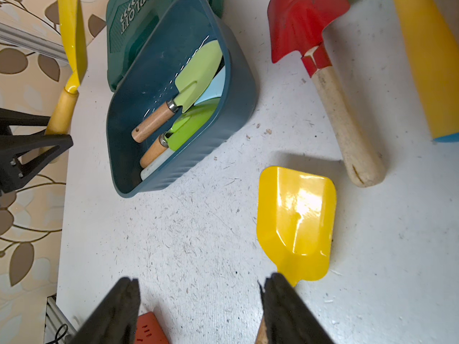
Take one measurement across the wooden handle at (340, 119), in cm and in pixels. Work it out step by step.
True size: about 8.7 cm
Opposite edges: (316, 72), (373, 184)
Size in the image = sqrt((373 - 316)^2 + (184 - 72)^2) = 126 px
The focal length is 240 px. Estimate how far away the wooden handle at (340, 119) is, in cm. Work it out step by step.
Depth = focal length * true size / size in the image = 240 * 8.7 / 126 = 16.6 cm
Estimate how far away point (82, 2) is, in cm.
58.7
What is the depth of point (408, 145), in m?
0.17
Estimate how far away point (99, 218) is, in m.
0.53
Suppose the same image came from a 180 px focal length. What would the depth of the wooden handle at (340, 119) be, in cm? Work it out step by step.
Depth = focal length * true size / size in the image = 180 * 8.7 / 126 = 12.4 cm
